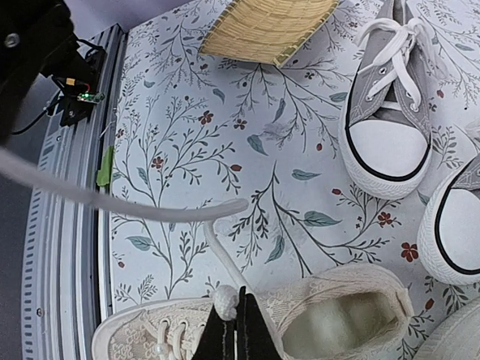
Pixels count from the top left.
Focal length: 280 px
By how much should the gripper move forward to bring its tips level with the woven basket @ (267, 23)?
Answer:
14.4 inches
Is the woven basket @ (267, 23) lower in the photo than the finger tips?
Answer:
no
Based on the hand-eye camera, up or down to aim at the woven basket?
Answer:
up
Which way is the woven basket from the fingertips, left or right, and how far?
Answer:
right: 2.1 inches
